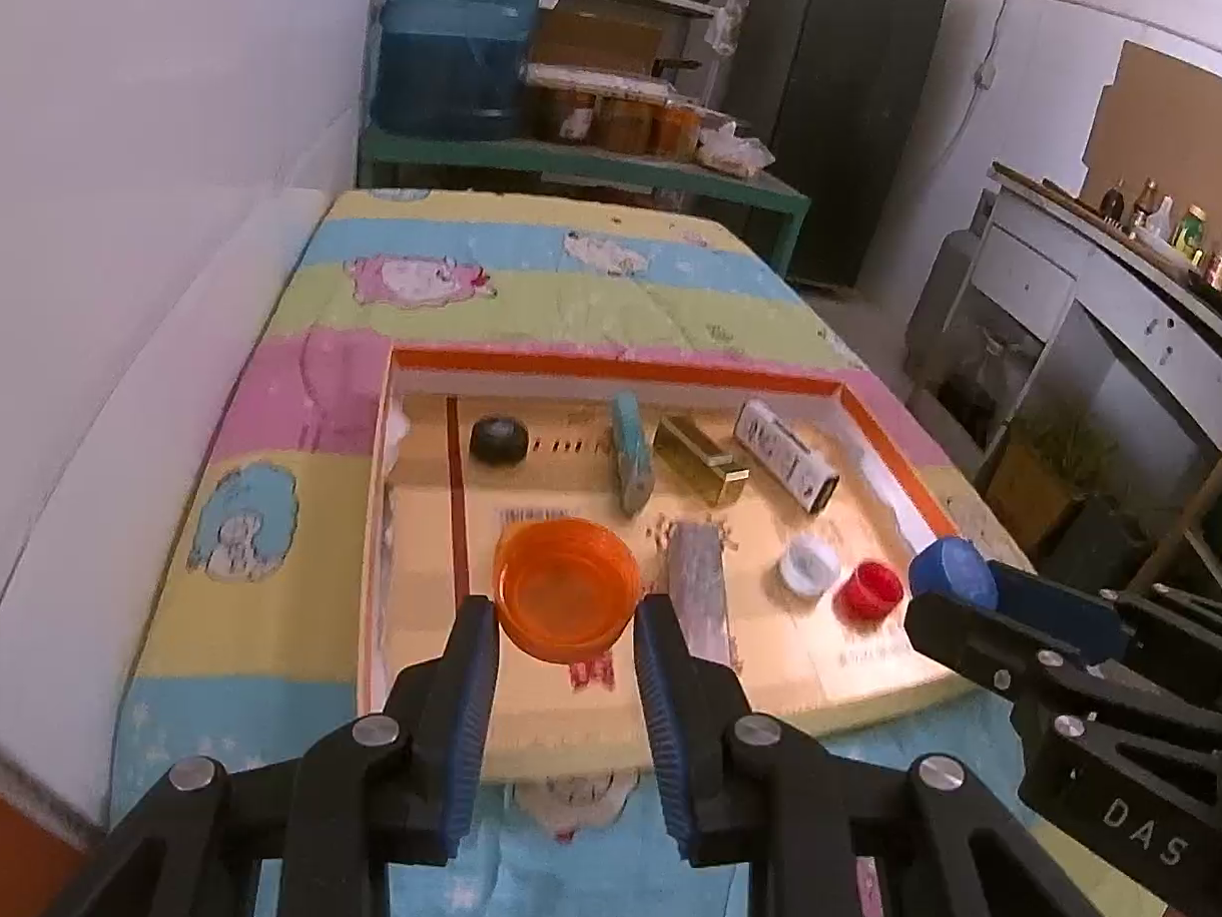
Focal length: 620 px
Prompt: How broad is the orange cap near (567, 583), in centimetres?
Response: Somewhere near 3.0 centimetres.

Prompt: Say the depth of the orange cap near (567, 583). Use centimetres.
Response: Maybe 12.7 centimetres.

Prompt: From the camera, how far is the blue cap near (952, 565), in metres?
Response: Somewhere near 0.149 metres.

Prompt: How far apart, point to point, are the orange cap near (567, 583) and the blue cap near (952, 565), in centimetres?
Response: My estimate is 11.2 centimetres.

